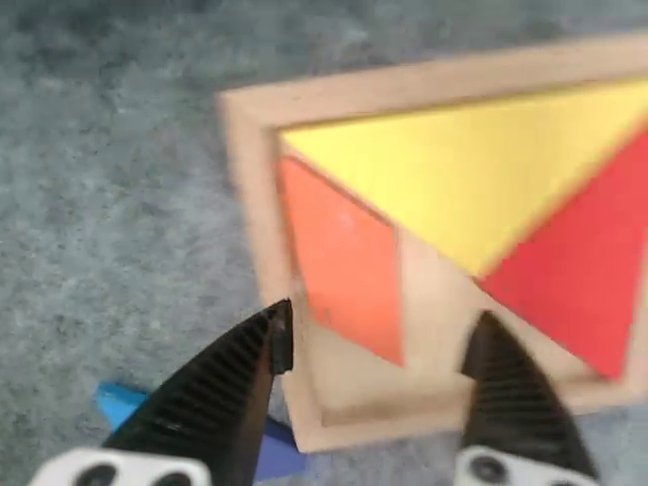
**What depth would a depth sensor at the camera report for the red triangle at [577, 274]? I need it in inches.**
approximately 5.4 inches

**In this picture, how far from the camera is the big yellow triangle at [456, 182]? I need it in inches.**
approximately 4.9 inches

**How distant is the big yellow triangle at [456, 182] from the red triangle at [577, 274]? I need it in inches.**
approximately 1.9 inches

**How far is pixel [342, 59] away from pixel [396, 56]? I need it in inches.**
approximately 0.5 inches

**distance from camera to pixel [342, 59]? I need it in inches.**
approximately 4.6 inches

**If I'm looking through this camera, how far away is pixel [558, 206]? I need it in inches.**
approximately 5.1 inches

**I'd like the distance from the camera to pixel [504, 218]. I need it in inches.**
approximately 5.1 inches

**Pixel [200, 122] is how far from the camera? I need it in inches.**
approximately 4.7 inches

